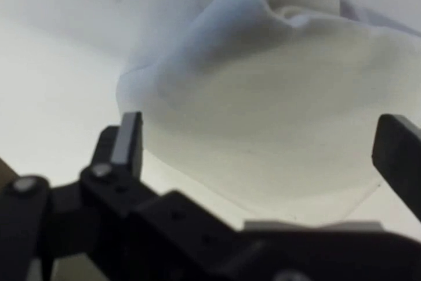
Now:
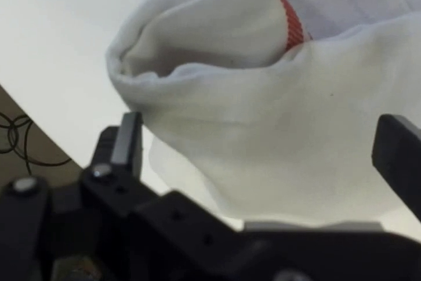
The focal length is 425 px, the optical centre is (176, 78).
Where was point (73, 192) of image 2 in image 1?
on the gripper
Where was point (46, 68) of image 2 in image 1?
out of view
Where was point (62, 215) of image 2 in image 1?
on the gripper
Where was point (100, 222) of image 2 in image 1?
on the gripper
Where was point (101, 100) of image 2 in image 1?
out of view
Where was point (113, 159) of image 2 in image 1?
on the gripper
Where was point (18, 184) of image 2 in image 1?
on the gripper
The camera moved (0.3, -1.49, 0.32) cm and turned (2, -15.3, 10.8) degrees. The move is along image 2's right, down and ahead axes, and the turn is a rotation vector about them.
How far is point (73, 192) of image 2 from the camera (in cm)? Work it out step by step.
Match in image 1: it moves with the camera, so can't triangulate
Estimated depth ~ 11.4 cm
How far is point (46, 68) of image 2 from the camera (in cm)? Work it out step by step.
Match in image 1: out of view, so can't triangulate
Estimated depth ~ 26.2 cm
